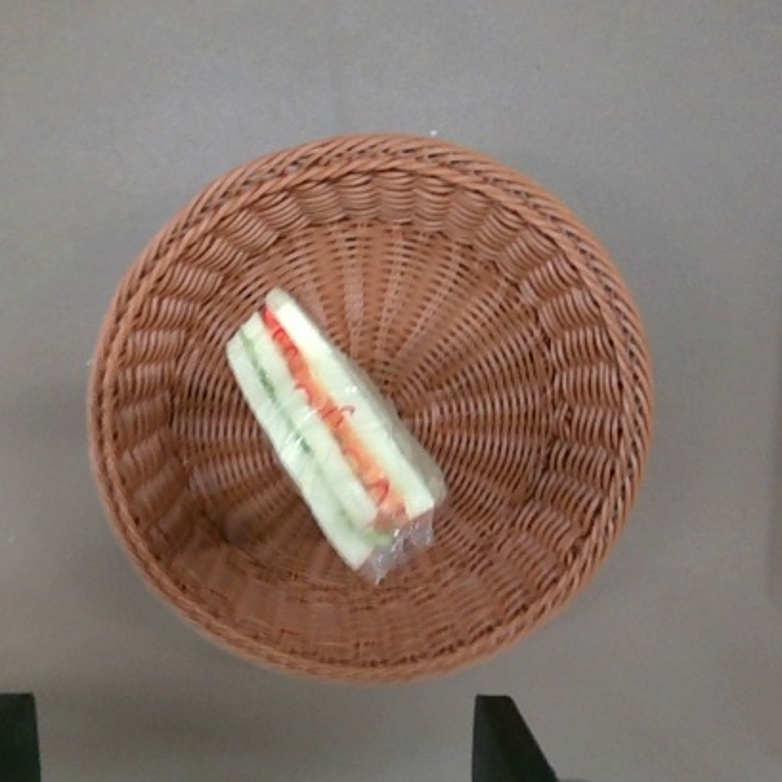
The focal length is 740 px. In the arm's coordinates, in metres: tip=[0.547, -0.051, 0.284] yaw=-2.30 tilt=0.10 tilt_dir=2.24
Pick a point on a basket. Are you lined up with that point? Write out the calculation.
Basket: at (440, 266)
Going straight down, the gripper lands at: (294, 477)
Offset right in the picture: about 0.077 m
Offset up in the picture: about 0.093 m
Picture right, in the arm's axes = (cos(yaw), sin(yaw)) = (cos(-2.30), sin(-2.30)) = (-0.666, -0.746)
Picture up, in the arm's axes = (-sin(yaw), cos(yaw)) = (0.746, -0.666)
Move = offset right * picture right + offset up * picture up = 0.077 * (-0.666, -0.746) + 0.093 * (0.746, -0.666) = (0.018, -0.119) m
Target = tip + move = (0.547, -0.051) + (0.018, -0.119) = (0.565, -0.170) m
Distance to move = sqrt(0.018^2 + (-0.119)^2) = 0.120 m
Lined up (within 0.02 m)? 0.120 >= 0.02, so no
